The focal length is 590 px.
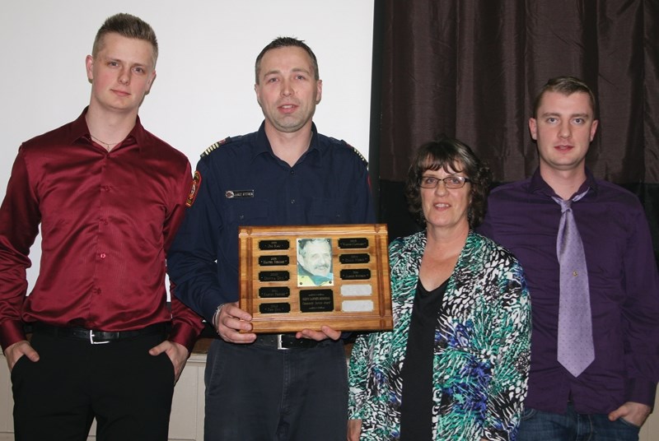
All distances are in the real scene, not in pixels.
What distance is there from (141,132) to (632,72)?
2.36 m

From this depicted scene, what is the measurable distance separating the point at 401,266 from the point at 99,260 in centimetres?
114

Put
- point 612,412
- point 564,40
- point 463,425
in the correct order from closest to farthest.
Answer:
point 463,425, point 612,412, point 564,40

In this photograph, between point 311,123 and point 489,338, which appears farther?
point 311,123

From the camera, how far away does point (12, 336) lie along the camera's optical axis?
7.41 feet

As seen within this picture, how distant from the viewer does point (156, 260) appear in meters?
2.36

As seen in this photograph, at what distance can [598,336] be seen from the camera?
2.29 m

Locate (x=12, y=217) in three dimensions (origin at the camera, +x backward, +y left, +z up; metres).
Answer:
(-2.33, 1.25, 0.01)

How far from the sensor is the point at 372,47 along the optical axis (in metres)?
2.94

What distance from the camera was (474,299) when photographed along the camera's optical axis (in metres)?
1.95

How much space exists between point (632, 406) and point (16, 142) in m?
3.02

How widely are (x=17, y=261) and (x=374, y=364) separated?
4.81 ft

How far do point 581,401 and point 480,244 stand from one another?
2.46 ft

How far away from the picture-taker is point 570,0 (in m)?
2.92

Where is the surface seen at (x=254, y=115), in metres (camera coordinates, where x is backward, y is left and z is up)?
(-2.97, 0.38, 0.53)

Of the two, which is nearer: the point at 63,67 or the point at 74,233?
the point at 74,233

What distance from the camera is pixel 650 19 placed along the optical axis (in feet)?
9.60

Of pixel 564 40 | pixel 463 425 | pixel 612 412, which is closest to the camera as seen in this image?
pixel 463 425

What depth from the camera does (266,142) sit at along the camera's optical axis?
2361 millimetres

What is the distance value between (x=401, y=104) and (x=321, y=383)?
1441mm

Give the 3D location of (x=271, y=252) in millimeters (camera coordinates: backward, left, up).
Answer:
(-2014, 198, -111)

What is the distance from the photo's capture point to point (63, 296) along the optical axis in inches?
88.0
